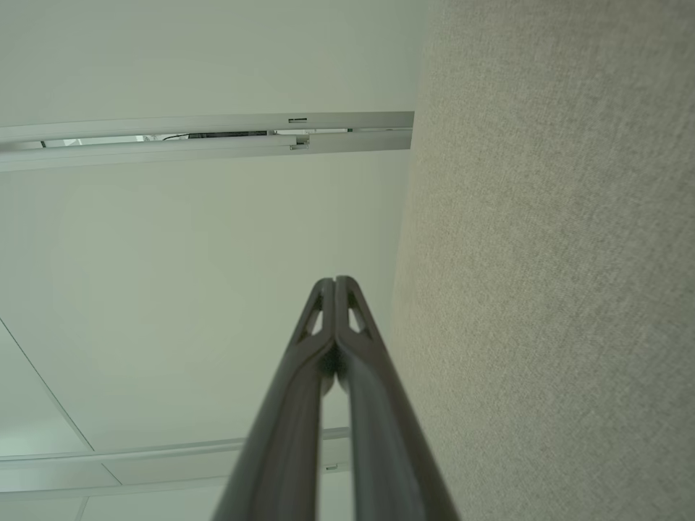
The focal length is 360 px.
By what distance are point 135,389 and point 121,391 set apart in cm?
3.8

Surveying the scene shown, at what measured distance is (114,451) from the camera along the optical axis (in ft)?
3.578

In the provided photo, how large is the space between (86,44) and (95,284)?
1.625 ft

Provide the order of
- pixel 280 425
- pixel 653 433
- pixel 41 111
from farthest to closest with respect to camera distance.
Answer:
pixel 41 111 > pixel 653 433 > pixel 280 425

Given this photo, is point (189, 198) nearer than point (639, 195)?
No

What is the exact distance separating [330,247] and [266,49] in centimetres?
42.0

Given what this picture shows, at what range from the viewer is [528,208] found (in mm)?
199

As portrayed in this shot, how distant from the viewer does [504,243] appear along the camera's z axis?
223 mm

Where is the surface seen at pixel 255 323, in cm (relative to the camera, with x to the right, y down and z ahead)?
(-24.0, 16.4, 91.5)

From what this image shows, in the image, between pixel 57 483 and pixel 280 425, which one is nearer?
pixel 280 425

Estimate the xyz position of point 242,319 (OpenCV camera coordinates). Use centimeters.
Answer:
(-27.2, 15.2, 89.9)

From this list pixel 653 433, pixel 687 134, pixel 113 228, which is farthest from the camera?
pixel 113 228

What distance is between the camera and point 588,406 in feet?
0.556

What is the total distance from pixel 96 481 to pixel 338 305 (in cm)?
158.3

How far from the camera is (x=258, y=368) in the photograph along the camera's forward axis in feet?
3.302

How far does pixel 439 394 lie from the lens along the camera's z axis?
337mm

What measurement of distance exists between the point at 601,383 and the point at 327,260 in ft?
2.327

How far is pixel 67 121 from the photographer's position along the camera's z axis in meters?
0.598

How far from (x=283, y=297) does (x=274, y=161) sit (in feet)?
1.132

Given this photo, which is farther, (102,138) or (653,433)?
(102,138)

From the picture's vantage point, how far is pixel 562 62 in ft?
0.555

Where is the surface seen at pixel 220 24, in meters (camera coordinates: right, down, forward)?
(-0.212, -0.395, 0.571)

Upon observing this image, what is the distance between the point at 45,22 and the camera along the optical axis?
51.7 centimetres
